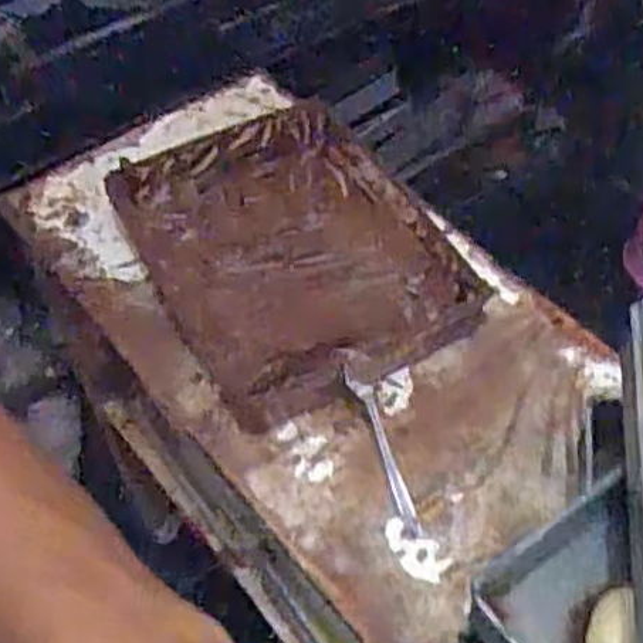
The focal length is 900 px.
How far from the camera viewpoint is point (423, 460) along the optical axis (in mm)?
846

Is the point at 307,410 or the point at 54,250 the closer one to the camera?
the point at 307,410

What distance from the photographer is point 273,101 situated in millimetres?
1136

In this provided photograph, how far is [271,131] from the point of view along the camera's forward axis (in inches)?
41.30

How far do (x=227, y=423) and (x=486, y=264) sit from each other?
0.322 metres

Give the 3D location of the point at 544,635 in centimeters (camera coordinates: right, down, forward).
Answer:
(15.3, 21.6, 60.6)

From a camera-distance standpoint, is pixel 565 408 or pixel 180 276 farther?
pixel 180 276

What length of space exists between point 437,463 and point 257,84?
55.6cm

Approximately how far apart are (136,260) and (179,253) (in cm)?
5.0

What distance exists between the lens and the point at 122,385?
3.027ft

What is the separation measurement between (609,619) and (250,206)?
2.055 ft

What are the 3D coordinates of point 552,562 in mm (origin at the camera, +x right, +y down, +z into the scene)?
(160, 167, 612)

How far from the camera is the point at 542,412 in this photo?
84.4 cm

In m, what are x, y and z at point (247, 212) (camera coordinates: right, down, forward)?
(-0.085, -0.126, 1.042)

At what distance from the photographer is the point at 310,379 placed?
2.963 feet

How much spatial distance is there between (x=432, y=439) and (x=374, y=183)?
1.050 ft

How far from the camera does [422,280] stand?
0.933m

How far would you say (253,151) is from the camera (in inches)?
41.12

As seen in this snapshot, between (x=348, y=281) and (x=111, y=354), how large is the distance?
25.8 centimetres

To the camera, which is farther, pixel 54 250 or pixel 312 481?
pixel 54 250

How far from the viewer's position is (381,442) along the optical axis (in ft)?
2.632
